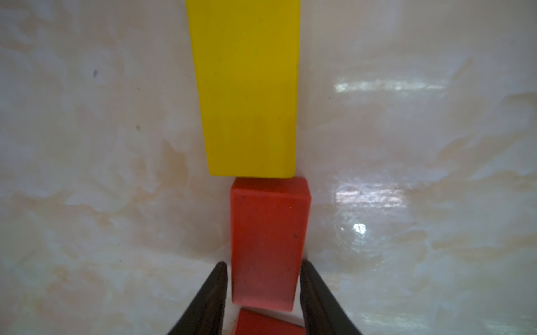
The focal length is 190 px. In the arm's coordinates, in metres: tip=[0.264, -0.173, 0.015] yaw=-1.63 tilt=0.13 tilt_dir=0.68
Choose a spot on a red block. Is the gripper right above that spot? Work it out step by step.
Red block: pixel (269, 240)
Where the gripper would land: (265, 270)
Error right in the image ≈ 0.003 m
Error up in the image ≈ 0.025 m
Image right, in the arm's axes = (cos(yaw), sin(yaw)) = (cos(-1.63), sin(-1.63)) = (-0.059, -0.998)
Image up, in the arm's axes = (-sin(yaw), cos(yaw)) = (0.998, -0.059)
Move = error right × image right + error up × image up = 0.003 × (-0.059, -0.998) + 0.025 × (0.998, -0.059) = (0.025, -0.004) m
Goal = tip + move = (0.264, -0.173) + (0.025, -0.004) = (0.289, -0.177) m
Length of the move = √(0.025² + (-0.004)²) = 0.025 m
Lined up (within 0.02 m)? 0.025 ≥ 0.02, so no
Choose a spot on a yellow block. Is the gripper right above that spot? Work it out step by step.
Yellow block: pixel (250, 87)
Where the gripper would land: (265, 270)
Error right in the image ≈ -0.003 m
Error up in the image ≈ 0.081 m
Image right, in the arm's axes = (cos(yaw), sin(yaw)) = (cos(-1.63), sin(-1.63)) = (-0.059, -0.998)
Image up, in the arm's axes = (-sin(yaw), cos(yaw)) = (0.998, -0.059)
Move = error right × image right + error up × image up = -0.003 × (-0.059, -0.998) + 0.081 × (0.998, -0.059) = (0.081, -0.002) m
Goal = tip + move = (0.264, -0.173) + (0.081, -0.002) = (0.345, -0.175) m
Length of the move = √(0.081² + (-0.002)²) = 0.081 m
Lined up (within 0.02 m)? 0.081 ≥ 0.02, so no
